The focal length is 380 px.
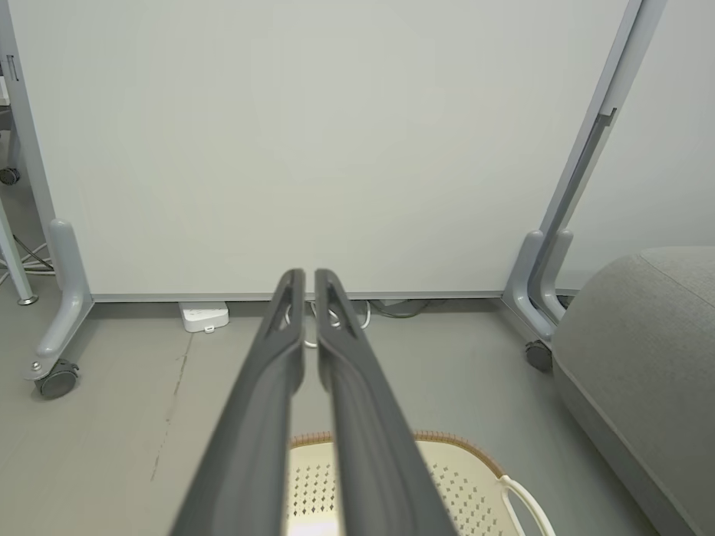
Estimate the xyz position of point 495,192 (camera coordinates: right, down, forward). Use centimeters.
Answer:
(27.2, -15.0, 76.7)

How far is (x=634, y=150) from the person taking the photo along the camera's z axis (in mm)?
789

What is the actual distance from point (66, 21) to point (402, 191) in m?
0.589

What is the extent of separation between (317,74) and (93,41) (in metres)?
0.331

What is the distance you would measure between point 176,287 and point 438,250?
548 mm

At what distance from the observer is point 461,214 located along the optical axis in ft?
2.553

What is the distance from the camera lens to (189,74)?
0.535 meters

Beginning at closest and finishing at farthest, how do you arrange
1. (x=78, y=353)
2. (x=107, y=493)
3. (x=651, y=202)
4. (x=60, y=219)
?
1. (x=107, y=493)
2. (x=60, y=219)
3. (x=78, y=353)
4. (x=651, y=202)

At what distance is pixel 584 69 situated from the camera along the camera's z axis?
66.9 cm

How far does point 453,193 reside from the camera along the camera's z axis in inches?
29.46

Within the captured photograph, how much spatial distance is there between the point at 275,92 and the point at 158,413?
557 millimetres

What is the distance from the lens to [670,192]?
86.6cm

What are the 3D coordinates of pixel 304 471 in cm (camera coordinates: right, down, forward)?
(-6.4, 24.3, 45.1)

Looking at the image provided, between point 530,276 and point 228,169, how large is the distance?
2.385ft

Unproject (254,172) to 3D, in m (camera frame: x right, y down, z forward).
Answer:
(-0.180, -0.168, 0.637)

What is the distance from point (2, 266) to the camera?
2.733 ft

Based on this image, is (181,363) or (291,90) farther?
(181,363)

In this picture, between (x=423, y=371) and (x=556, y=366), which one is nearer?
(x=556, y=366)

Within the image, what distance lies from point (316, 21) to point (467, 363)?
2.274 ft

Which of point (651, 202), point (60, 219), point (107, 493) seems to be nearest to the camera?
point (107, 493)

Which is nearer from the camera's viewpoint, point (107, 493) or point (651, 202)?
point (107, 493)

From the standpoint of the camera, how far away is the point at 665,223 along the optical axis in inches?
36.10

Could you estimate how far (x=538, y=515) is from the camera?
0.388 metres
